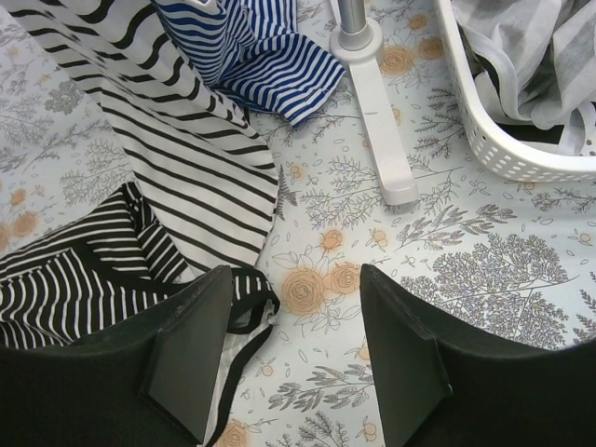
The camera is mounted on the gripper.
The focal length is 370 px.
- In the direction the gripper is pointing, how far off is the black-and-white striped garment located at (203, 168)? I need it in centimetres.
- 20.5 centimetres
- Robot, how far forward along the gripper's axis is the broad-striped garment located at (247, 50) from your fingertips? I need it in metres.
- 0.313 metres
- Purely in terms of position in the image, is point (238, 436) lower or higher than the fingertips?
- lower
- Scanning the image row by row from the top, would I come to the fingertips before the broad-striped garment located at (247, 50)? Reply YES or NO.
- NO
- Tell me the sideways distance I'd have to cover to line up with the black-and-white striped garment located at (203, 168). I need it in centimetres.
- left by 9.7 centimetres
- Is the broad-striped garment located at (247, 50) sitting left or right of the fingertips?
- left
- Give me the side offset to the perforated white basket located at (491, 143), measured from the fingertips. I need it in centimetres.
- right by 15.3 centimetres
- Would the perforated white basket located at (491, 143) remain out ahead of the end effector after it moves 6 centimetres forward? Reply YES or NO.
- YES
